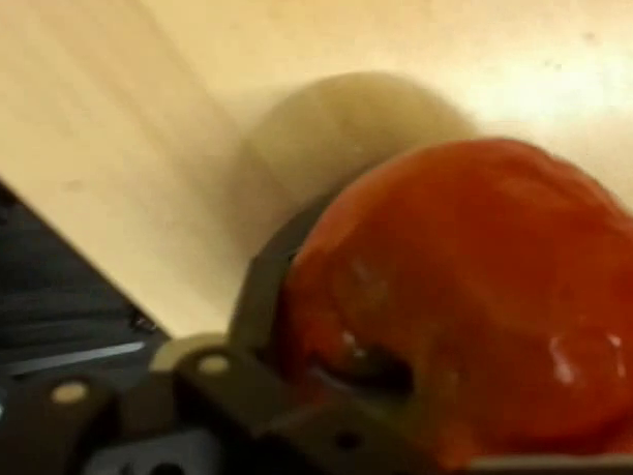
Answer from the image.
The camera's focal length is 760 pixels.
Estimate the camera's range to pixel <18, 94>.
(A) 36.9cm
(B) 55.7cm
A
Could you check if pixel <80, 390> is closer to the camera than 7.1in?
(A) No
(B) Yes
B
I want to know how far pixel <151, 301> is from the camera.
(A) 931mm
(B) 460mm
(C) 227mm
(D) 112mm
B
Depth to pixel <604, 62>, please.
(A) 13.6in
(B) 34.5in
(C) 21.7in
A
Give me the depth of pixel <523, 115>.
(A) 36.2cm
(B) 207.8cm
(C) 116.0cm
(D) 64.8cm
A
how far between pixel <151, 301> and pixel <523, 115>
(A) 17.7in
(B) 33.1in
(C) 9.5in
C
